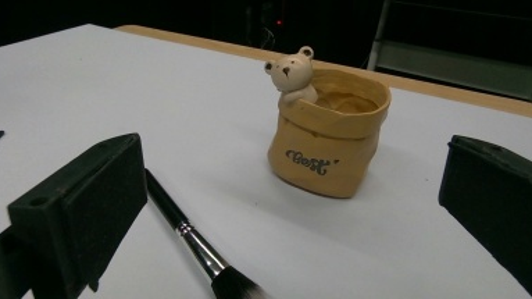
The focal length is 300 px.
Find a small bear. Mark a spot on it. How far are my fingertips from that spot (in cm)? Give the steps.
Where the fingertips would meet: at (288, 149), depth: about 11.2 cm
Small bear: at (291, 73), depth: about 19.1 cm
Forward = object depth - fingertip depth = 19.1 - 11.2 = 7.9 cm
Right of the fingertips: about 0.8 cm
Down from the fingertips: about -4.4 cm
Distance = sqrt(forward^2 + right^2 + down^2) = sqrt(7.9^2 + 0.8^2 + (-4.4)^2) = 9.1 cm
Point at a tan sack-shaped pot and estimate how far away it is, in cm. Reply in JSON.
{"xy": [322, 146], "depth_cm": 20.3}
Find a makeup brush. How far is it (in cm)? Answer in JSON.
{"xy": [221, 274], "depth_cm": 16.6}
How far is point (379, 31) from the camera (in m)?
1.558
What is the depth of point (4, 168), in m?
0.256
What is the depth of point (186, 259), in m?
0.189
